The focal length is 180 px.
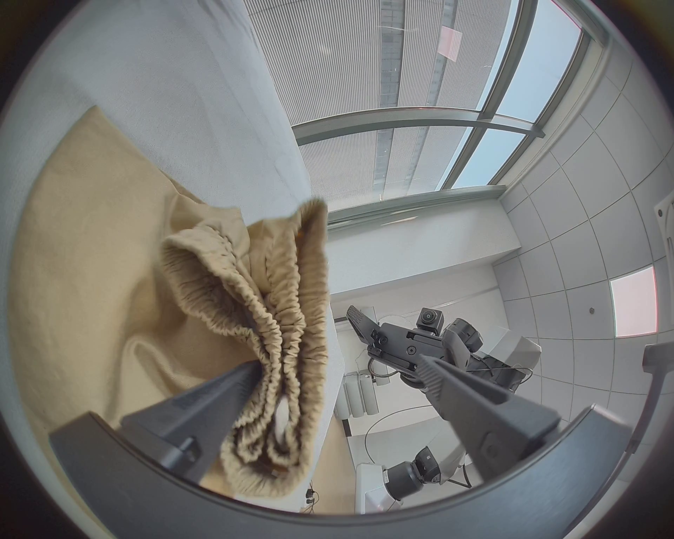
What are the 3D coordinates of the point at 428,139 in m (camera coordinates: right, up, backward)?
(0.803, 1.141, -1.281)

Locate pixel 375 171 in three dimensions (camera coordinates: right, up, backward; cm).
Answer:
(37.1, 94.3, -158.9)

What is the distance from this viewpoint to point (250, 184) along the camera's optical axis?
0.986ft

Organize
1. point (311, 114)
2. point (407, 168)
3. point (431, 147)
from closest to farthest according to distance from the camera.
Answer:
point (311, 114) < point (431, 147) < point (407, 168)

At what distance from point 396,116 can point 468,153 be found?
1.044 meters

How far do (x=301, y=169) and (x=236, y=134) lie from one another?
0.851 metres

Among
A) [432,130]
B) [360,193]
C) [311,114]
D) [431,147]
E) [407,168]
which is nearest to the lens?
[311,114]

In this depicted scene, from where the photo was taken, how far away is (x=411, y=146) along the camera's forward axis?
53.04 inches

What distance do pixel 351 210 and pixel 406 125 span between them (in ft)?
3.308

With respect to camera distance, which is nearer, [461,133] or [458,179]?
[461,133]

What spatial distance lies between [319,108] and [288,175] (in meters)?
0.807

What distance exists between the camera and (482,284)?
246.4 centimetres

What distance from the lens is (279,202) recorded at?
470 millimetres

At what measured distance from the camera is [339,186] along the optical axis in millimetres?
1720

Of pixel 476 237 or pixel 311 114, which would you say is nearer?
pixel 311 114

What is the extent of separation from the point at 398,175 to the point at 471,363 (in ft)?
6.187

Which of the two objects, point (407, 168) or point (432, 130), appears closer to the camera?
point (432, 130)

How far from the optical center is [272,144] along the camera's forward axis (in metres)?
0.491

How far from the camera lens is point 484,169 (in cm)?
169.3

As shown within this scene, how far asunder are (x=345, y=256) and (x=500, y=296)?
109.43 inches

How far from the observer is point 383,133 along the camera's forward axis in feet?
3.907

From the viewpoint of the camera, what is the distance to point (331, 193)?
70.24 inches

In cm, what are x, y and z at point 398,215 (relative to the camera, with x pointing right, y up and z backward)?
(72.1, 63.0, -202.2)
